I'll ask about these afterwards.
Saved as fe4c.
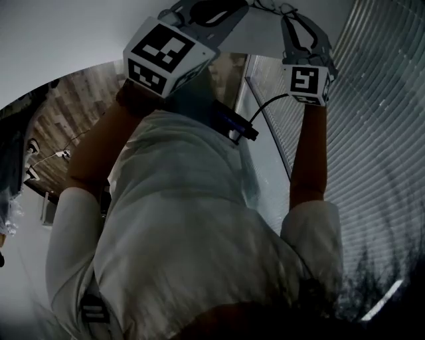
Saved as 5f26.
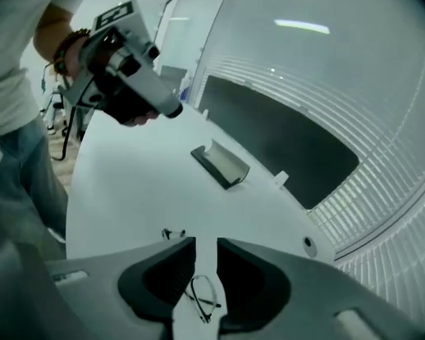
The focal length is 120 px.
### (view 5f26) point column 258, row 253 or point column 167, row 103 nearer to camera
Point column 258, row 253.

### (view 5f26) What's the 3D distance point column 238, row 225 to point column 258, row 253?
~18.8 centimeters.

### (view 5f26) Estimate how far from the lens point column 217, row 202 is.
~28.0 centimeters.

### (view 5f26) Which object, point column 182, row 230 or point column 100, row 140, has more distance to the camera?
Point column 100, row 140.

